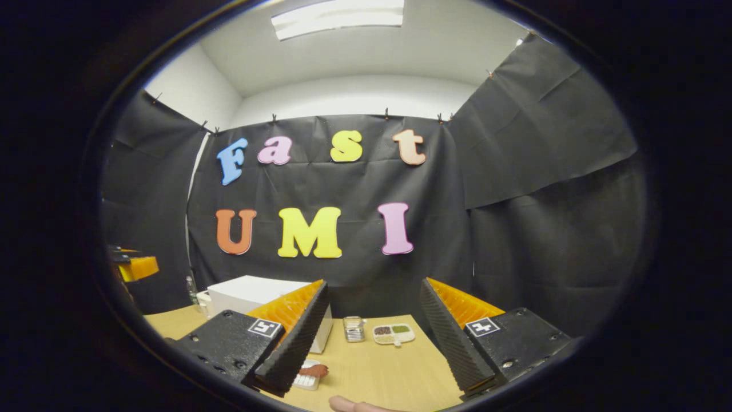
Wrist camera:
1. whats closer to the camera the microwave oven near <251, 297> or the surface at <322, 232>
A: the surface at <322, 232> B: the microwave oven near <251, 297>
B
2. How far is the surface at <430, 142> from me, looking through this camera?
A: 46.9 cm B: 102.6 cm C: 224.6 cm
B
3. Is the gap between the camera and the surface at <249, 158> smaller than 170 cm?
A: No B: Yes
B
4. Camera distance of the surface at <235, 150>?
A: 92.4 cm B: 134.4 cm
A
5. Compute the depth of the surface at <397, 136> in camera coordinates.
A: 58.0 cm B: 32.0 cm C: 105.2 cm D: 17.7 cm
C
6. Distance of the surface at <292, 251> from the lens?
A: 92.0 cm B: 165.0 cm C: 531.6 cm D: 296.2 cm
A
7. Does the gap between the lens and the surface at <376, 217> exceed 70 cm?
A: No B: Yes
B
